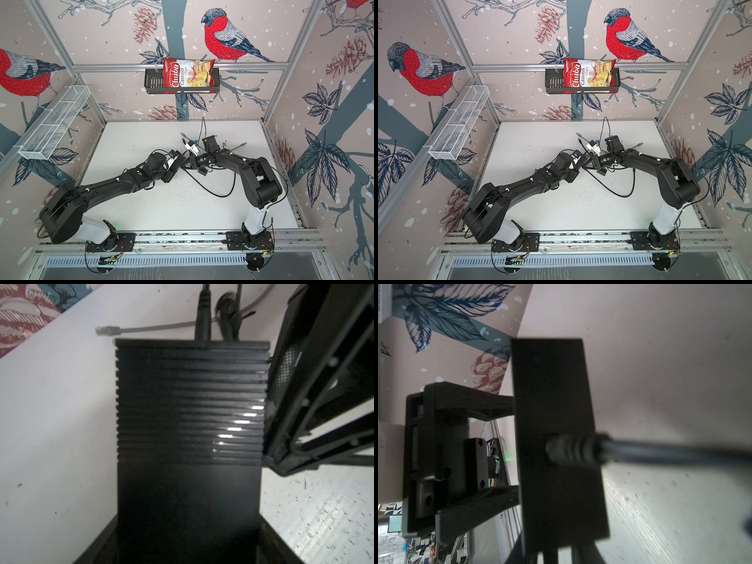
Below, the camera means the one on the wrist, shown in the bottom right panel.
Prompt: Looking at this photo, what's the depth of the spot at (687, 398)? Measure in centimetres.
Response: Roughly 14.4 cm

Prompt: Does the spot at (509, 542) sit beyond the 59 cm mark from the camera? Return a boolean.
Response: False

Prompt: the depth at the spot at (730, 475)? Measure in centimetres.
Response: Roughly 12.1 cm

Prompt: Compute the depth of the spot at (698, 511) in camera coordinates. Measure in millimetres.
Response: Roughly 131 mm

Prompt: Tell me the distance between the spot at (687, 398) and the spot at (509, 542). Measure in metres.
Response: Roughly 0.435 m

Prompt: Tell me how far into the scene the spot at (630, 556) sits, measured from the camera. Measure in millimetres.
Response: Roughly 164 mm

